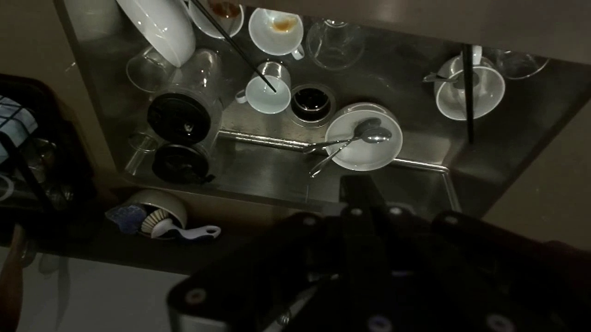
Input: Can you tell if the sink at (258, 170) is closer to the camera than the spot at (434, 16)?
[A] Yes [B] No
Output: B
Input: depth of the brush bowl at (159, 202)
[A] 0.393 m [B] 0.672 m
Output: B
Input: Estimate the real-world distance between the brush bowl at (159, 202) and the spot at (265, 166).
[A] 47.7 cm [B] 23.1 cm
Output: B
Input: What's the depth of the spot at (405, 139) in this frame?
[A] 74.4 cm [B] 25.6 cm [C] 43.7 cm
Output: A
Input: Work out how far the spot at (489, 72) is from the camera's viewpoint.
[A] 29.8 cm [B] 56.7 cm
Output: B
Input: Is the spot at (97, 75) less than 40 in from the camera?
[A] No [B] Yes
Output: B
